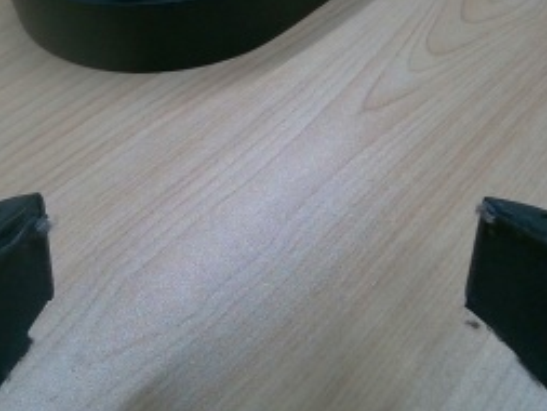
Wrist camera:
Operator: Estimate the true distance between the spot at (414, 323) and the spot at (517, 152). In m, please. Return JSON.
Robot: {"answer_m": 0.080}
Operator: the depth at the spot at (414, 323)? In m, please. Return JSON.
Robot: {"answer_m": 0.138}
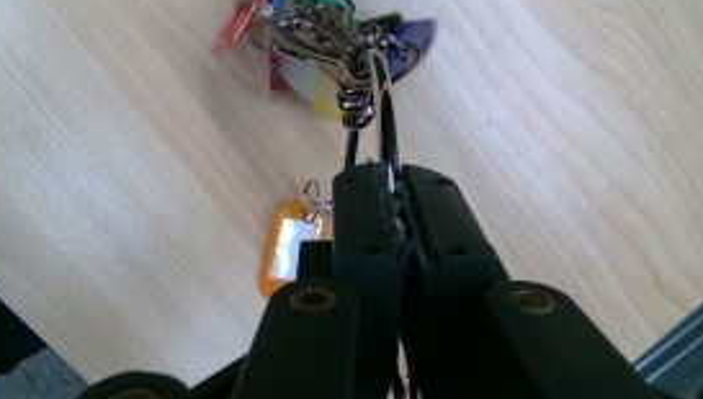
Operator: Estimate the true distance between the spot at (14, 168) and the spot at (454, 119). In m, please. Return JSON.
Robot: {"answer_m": 0.181}
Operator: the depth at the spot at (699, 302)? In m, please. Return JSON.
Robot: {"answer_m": 0.301}
